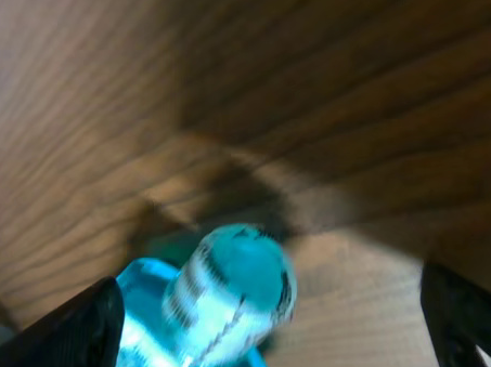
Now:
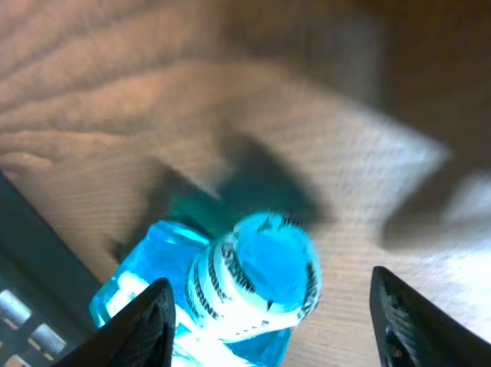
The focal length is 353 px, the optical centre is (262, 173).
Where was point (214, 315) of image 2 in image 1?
moved
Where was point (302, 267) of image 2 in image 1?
moved
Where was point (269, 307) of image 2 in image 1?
moved
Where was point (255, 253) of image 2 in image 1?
moved
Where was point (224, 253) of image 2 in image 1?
moved
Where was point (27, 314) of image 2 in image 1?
out of view
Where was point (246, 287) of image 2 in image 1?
moved
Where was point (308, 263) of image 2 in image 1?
moved
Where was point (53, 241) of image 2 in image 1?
out of view
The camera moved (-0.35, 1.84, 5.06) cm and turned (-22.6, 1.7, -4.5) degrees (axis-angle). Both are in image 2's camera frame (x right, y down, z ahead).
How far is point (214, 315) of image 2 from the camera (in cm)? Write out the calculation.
In image 1: it moved, so can't triangulate
Depth by eye ≈ 10.0 cm
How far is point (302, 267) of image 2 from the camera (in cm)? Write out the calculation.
In image 1: it moved, so can't triangulate
Depth by eye ≈ 9.8 cm
